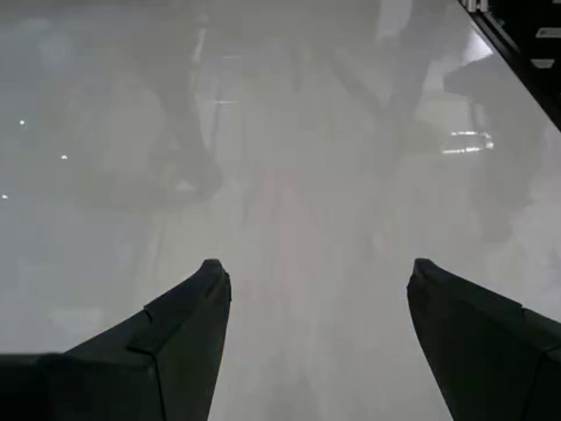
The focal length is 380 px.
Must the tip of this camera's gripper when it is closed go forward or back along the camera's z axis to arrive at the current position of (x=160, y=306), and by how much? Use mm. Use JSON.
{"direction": "back", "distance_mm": 34}

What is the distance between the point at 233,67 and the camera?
1.004 ft

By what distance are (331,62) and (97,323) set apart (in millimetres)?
256

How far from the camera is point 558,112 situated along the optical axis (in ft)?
0.868

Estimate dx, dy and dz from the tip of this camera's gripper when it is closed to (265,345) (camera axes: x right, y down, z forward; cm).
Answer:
(-1.7, 3.5, 4.5)

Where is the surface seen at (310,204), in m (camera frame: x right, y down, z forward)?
(0.016, -0.003, 0.207)

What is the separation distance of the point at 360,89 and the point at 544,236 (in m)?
0.158

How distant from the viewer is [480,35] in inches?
13.61

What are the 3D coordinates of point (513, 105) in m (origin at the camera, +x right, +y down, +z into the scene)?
(0.169, -0.076, 0.272)

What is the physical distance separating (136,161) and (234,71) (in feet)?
0.389

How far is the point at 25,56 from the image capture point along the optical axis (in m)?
0.319

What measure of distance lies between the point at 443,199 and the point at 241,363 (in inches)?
5.46

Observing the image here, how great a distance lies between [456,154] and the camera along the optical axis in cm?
23.5

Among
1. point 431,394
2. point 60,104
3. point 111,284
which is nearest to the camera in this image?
point 431,394

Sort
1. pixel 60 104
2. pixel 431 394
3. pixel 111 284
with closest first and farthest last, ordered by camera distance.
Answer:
1. pixel 431 394
2. pixel 111 284
3. pixel 60 104

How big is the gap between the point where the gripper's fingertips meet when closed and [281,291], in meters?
0.064

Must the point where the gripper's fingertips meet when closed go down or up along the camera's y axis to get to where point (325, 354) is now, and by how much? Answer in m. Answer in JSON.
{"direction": "down", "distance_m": 0.038}

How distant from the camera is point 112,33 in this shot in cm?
34.8

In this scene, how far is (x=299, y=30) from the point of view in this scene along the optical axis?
0.351 metres

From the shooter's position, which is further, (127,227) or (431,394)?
(127,227)

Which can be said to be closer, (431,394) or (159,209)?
(431,394)

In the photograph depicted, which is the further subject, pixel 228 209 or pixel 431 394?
pixel 228 209

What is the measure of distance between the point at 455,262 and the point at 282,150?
11.8 cm

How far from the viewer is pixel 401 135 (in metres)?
0.248

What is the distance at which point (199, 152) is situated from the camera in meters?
0.235

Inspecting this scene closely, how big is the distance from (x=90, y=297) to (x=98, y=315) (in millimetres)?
11

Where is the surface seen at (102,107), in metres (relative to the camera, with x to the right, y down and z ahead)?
(-0.127, -0.074, 0.269)
